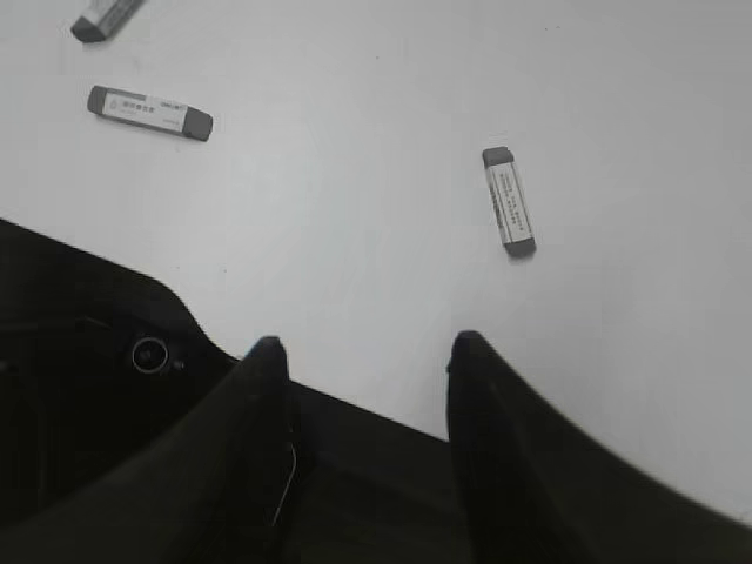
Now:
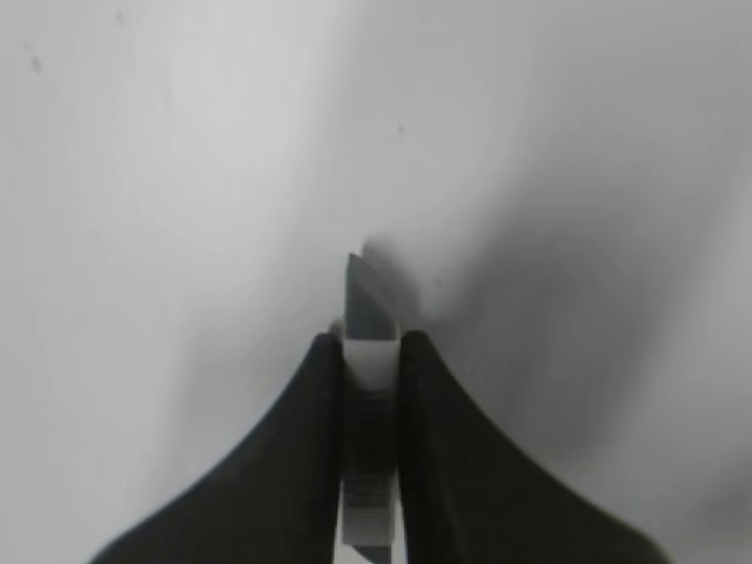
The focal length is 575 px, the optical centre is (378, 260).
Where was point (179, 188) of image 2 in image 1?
[420, 82]
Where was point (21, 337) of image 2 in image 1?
[354, 135]
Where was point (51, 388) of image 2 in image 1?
[361, 157]
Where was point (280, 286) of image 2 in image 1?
[451, 119]
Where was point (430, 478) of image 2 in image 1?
on the gripper
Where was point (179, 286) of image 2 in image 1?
[415, 117]
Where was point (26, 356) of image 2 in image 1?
[354, 143]
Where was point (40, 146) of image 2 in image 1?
[377, 66]
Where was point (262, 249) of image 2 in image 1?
[446, 105]
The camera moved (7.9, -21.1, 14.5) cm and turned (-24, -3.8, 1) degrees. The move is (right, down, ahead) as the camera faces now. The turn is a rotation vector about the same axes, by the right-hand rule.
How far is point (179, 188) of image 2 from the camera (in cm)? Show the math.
Same point in image 1: (420, 82)
Lens distortion: small
With the camera's turn undone = (420, 82) rotated by (24, 3.8, -1) degrees = (469, -248)
Shift in y = -248 − 188 = -436 px
Pixels from centre = -248 − 260 = -508 px
Depth = (focal length × move down − pixels from centre × move ahead) / shift = (575 × (-21.1) − (-508) × 14.5) / (-436) = (-12132.5 − (-7366)) / (-436) = -4766.5 / (-436) = 10.9 cm
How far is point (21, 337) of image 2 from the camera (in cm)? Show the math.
Same point in image 1: (354, 135)
Lens distortion: small
With the camera's turn undone = (354, 135) rotated by (24, 3.8, -1) degrees = (387, -161)
Shift in y = -161 − 337 = -498 px
Pixels from centre = -161 − 260 = -421 px
Depth = (focal length × move down − pixels from centre × move ahead) / shift = (575 × (-21.1) − (-421) × 14.5) / (-498) = (-12132.5 − (-6104.5)) / (-498) = -6028 / (-498) = 12.1 cm
